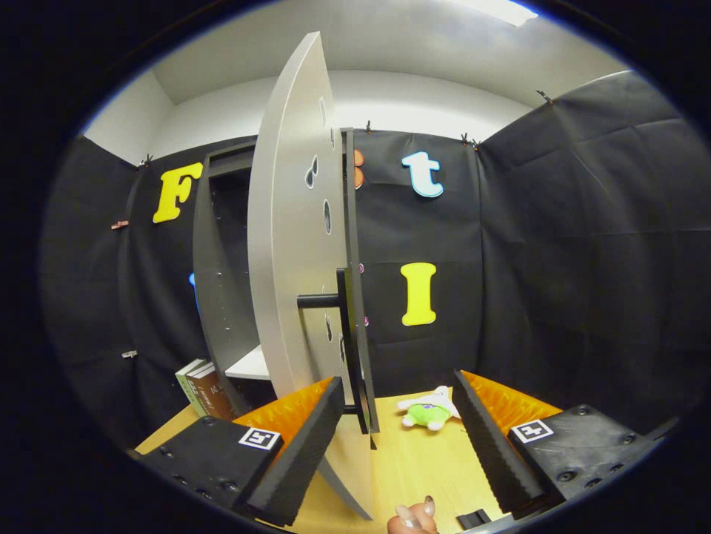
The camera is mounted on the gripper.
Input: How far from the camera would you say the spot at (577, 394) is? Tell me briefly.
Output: 17.8 inches, roughly.
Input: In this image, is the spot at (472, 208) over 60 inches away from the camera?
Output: No
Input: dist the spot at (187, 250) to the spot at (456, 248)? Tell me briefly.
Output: They're about 46.4 inches apart.
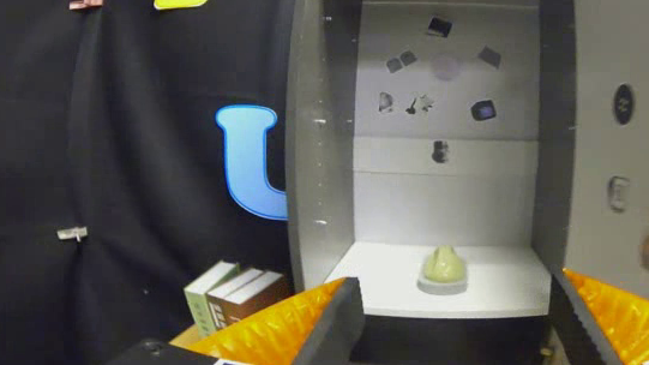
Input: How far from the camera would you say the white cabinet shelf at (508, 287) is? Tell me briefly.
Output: 19.2 inches, roughly.
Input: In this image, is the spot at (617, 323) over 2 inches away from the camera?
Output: Yes
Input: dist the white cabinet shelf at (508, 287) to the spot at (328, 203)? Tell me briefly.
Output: They're about 11.5 inches apart.
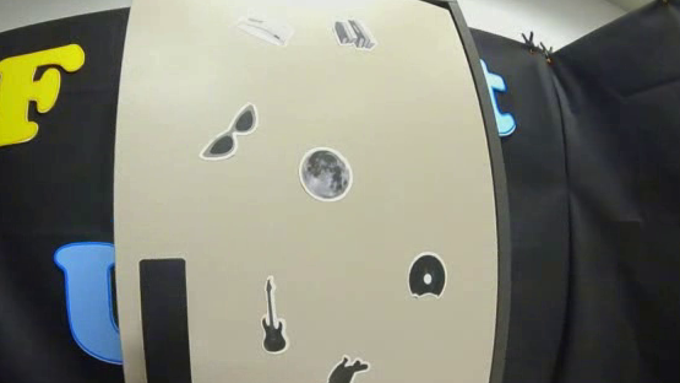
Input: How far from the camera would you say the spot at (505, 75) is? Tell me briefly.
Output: 43.8 inches, roughly.
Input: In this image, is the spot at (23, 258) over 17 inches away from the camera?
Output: Yes
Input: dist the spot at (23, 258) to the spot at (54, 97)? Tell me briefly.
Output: They're about 16.7 inches apart.
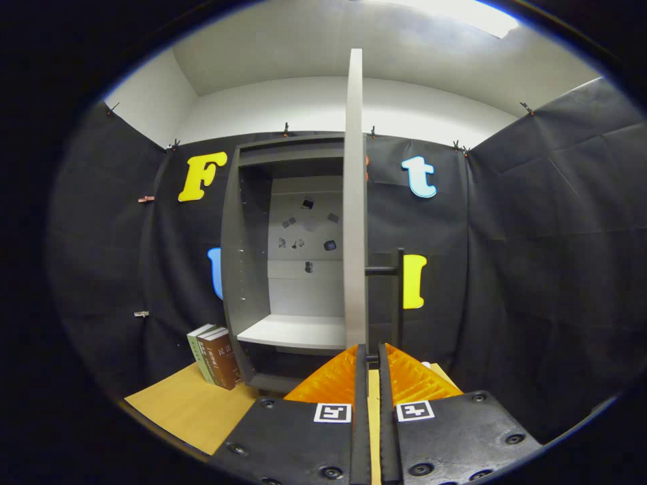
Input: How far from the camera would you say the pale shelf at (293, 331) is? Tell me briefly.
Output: 22.0 inches, roughly.
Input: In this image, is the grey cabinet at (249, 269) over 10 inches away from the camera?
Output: Yes
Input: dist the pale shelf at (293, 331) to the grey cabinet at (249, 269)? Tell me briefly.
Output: They're about 9.7 inches apart.
